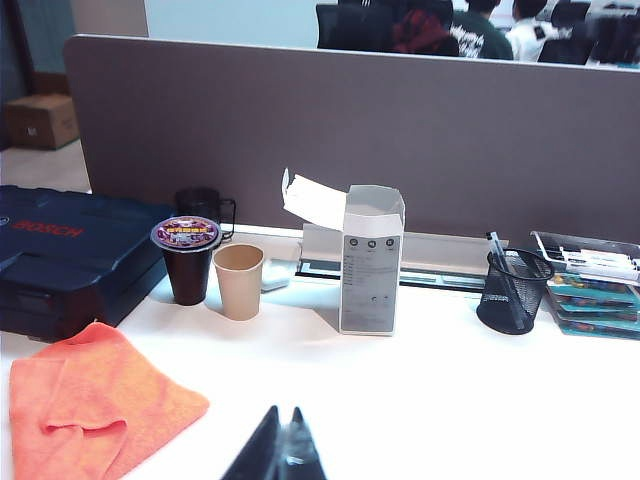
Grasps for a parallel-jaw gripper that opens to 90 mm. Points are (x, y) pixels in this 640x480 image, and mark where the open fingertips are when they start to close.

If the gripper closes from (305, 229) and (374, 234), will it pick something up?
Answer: No

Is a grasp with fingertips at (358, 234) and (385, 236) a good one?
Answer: No

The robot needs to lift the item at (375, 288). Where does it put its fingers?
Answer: [[337, 232], [407, 238]]

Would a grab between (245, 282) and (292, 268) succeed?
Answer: No

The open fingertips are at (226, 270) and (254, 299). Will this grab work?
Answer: No

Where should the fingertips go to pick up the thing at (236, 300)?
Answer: [[208, 286], [270, 282]]

